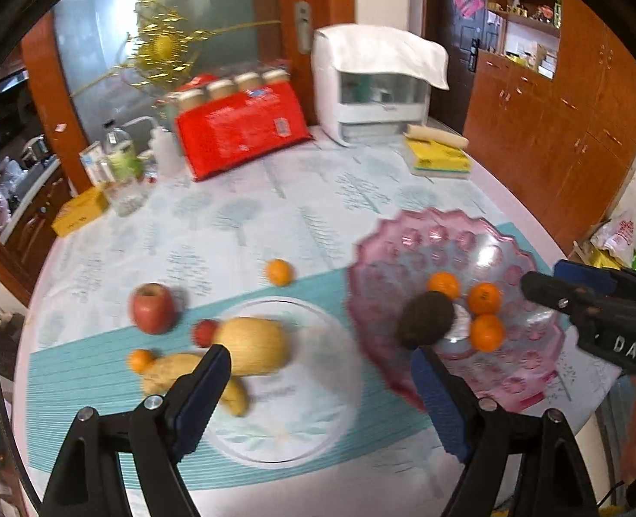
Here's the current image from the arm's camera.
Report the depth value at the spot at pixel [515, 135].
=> around 1367 millimetres
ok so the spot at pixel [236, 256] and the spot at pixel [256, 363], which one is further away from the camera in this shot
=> the spot at pixel [236, 256]
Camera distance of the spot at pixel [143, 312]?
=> around 263 millimetres
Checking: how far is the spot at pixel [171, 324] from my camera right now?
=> around 296 millimetres
